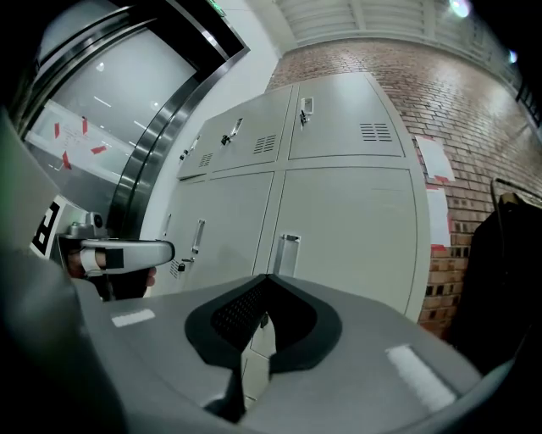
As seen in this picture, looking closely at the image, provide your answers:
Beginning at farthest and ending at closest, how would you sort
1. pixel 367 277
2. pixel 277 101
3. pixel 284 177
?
pixel 277 101 > pixel 284 177 > pixel 367 277

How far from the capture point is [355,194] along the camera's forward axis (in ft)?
0.679

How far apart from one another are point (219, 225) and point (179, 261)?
0.238 meters

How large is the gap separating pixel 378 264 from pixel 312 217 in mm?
139

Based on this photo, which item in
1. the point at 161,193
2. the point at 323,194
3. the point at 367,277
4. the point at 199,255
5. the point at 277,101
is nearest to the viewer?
the point at 367,277

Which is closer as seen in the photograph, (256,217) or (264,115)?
(256,217)

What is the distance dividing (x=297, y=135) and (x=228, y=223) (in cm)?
30.0

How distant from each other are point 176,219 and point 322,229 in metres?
0.551

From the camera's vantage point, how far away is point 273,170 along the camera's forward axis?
1.011 feet

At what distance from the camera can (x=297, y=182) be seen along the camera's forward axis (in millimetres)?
269

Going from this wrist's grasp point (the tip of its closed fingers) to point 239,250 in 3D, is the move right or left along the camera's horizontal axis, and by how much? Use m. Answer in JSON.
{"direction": "left", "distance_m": 0.065}

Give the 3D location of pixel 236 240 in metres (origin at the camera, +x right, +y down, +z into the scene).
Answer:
(-0.081, 0.067, 0.297)

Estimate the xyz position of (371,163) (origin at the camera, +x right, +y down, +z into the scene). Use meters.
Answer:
(0.201, -0.097, 0.205)

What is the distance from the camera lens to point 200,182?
458 millimetres

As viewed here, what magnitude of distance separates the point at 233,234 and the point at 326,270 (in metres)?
0.223

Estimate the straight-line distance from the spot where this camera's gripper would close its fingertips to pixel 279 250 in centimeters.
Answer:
14.0

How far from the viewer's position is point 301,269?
21.2cm

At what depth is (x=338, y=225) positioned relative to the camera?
20.7 cm

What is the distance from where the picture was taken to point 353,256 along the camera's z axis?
0.181 m

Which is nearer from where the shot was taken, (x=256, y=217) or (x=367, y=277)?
(x=367, y=277)

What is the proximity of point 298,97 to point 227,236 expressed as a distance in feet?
1.693

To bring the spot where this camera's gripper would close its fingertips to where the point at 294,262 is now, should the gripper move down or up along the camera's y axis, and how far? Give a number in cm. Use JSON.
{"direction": "down", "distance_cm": 3.9}

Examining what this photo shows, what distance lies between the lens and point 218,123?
0.563 m

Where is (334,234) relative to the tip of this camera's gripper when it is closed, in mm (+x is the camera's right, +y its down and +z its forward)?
(119, -15, 99)

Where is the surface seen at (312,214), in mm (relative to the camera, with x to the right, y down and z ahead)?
(79, 5, 235)

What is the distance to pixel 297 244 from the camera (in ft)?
0.755
